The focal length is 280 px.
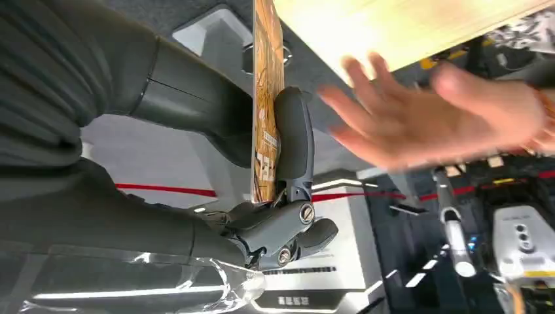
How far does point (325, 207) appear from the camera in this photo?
535.8cm

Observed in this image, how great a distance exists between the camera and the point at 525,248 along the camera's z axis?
4.471ft

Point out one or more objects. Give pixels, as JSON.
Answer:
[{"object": "card", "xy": [268, 98]}]

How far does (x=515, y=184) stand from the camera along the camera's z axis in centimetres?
149.8

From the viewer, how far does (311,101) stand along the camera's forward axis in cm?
233.9

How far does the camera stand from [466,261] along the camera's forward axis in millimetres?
1535

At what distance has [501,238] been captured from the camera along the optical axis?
1.431m
